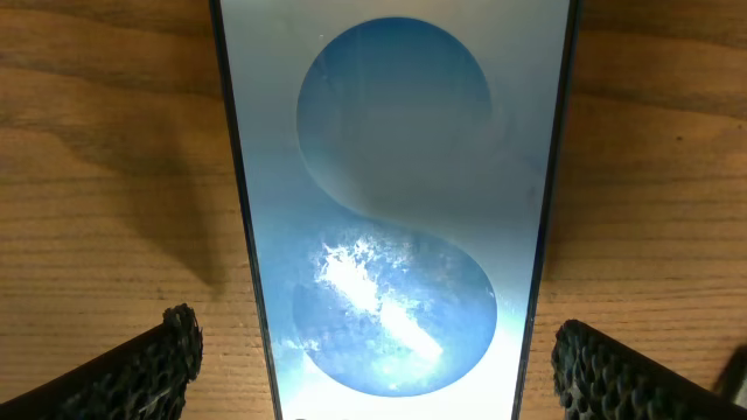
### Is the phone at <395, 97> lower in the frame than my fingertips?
no

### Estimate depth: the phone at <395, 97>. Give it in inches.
3.3

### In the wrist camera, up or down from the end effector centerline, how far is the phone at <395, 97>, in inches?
up by 2.3

